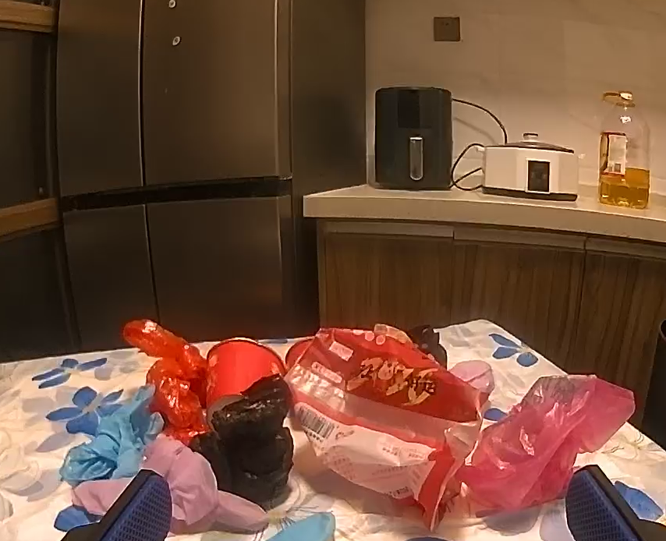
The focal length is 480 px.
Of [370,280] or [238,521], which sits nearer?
[238,521]

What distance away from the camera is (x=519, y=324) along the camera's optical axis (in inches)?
40.28

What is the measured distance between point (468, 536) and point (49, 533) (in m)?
0.29

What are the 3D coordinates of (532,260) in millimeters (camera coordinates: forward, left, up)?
(988, -431, 30)

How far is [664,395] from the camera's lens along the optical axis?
0.41 meters

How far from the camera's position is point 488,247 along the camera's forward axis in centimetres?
101.3

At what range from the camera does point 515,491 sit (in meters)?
0.27

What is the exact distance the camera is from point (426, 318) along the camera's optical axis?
109.3cm

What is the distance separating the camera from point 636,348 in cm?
94.0

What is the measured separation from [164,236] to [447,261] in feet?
2.17

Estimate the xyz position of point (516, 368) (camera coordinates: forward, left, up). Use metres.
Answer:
(0.558, -0.227, -0.117)

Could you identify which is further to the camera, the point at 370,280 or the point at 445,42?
the point at 445,42

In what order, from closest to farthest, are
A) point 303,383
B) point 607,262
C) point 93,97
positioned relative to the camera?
point 303,383 → point 607,262 → point 93,97

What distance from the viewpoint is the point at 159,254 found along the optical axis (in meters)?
1.12

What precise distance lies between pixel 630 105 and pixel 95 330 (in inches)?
65.06

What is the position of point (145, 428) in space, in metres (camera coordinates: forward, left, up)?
(0.369, 0.160, -0.128)

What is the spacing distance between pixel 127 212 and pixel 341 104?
0.65 m

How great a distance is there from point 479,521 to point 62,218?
1331 millimetres

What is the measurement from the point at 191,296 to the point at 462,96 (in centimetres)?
104.1

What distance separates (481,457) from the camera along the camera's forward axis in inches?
11.20

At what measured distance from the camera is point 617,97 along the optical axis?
1134mm

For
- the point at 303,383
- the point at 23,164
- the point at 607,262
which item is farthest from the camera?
the point at 23,164
